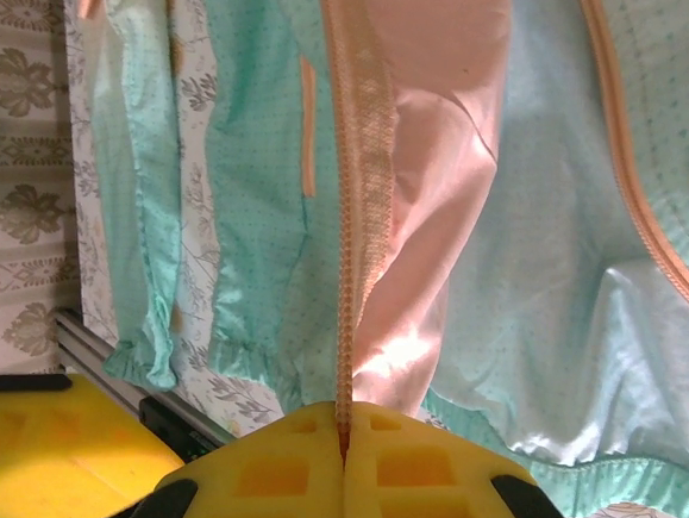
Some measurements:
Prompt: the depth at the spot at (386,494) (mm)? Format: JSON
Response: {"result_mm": 61}

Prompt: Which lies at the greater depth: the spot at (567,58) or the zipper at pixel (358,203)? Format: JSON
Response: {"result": "spot at (567,58)"}

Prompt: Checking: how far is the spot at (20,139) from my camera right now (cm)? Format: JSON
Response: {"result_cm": 49.1}

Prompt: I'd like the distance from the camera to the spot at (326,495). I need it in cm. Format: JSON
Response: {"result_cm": 6.1}

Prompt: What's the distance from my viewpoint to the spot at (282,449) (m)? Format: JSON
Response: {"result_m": 0.072}

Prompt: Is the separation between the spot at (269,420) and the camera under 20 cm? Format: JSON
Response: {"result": false}

